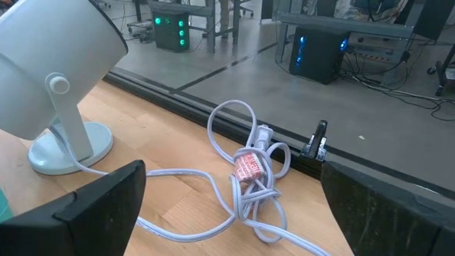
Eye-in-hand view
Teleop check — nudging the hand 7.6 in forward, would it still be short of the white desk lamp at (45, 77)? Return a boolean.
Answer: false
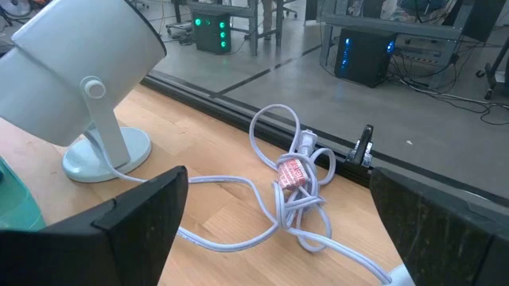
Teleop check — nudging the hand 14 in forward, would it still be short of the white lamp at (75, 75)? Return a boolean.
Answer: false
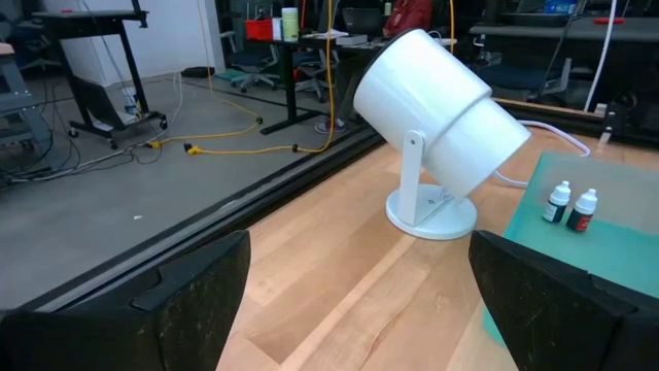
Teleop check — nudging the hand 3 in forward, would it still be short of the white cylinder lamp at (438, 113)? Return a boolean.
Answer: true
